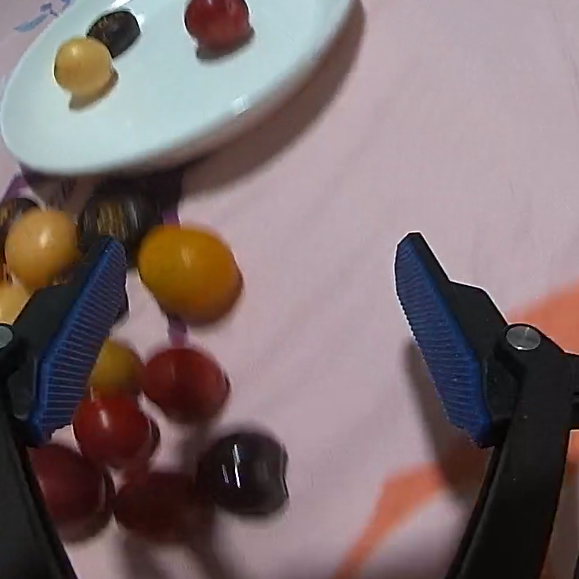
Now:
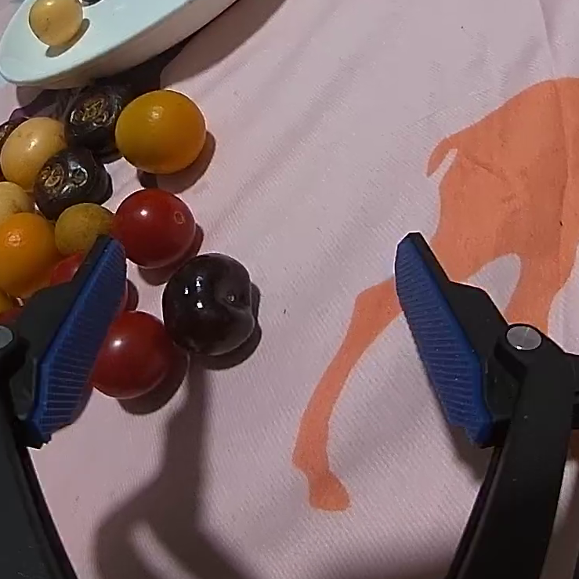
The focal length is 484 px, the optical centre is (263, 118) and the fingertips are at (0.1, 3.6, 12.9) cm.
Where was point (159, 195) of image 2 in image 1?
[192, 357]
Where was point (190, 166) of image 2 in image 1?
[221, 314]
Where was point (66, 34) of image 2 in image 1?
[89, 87]
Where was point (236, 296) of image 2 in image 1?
[269, 473]
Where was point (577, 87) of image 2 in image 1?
out of view
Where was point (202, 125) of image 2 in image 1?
[233, 268]
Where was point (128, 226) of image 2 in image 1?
[158, 384]
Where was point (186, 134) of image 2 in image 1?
[218, 283]
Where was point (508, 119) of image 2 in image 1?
[547, 311]
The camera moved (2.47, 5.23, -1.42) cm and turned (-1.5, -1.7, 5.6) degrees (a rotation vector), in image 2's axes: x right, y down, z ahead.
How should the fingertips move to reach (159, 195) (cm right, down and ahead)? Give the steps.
Match in image 1: (192, 357)
Lens distortion: too large to triangulate
Depth ≈ 16.8 cm
Right of the camera = (x - centre x) · depth / focal length = (159 - 263) · 16.8 / 484 = -3.6 cm
Down from the camera = (y - centre y) · depth / focal length = (195 - 118) · 16.8 / 484 = 2.7 cm
Offset = (right, down, depth) - fingertips = (-3.6, 2.7, 16.8) - (0.1, 3.6, 12.9) = (-3.7, -0.9, 3.9) cm
Would closing now pinch that exact spot? no
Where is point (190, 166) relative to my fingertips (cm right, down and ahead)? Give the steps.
Match in image 1: (221, 314)
Lens distortion: noticeable, but triangulation still works here
With the camera's turn undone = (221, 314) rotated by (1.5, 1.7, -5.6) degrees = (254, 302)
Parallax in y = 302 - 166 = 136 px
Pixels from centre = 302 - 118 = 184 px
Depth = (focal length · move down - pixels from centre · move ahead) / parallax = (484 · 5.23 - 184 · (-1.42)) / 136 = (2531.32 - (-261.28)) / 136 = 2792.6 / 136 = 20.5 cm
Right of the camera = (x - centre x) · depth / focal length = (190 - 263) · 20.5 / 484 = -3.1 cm
Down from the camera = (y - centre y) · depth / focal length = (166 - 118) · 20.5 / 484 = 2.0 cm
Offset = (right, down, depth) - fingertips = (-3.1, 2.0, 20.5) - (0.1, 3.6, 12.9) = (-3.2, -1.6, 7.6) cm
Would closing now pinch that exact spot? no
